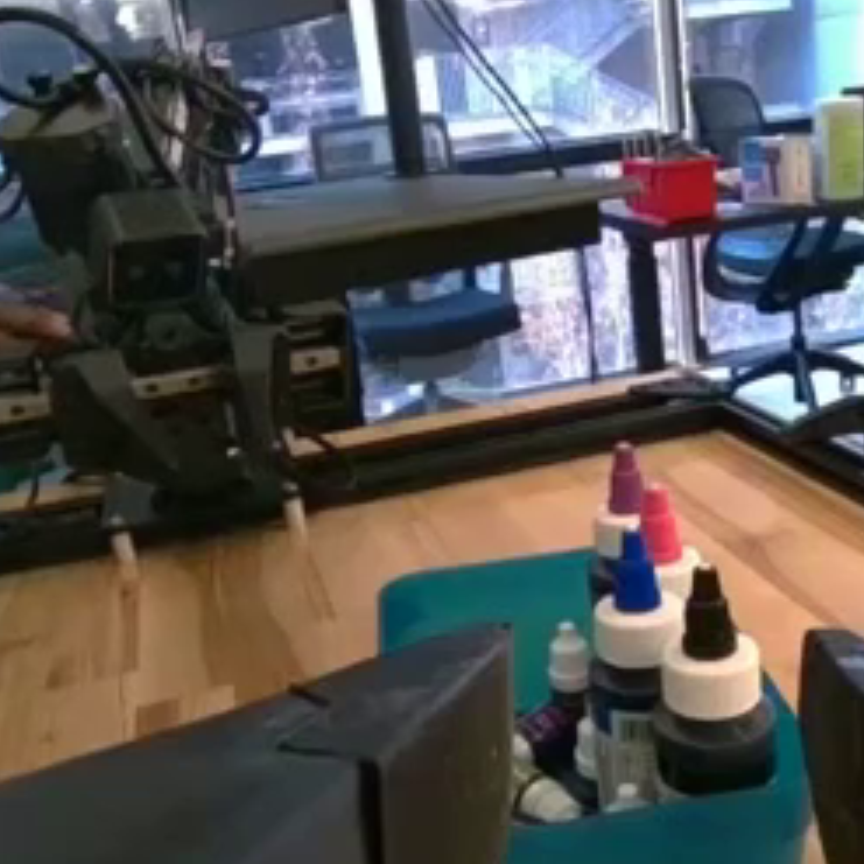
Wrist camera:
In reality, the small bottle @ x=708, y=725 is 3 cm wide.
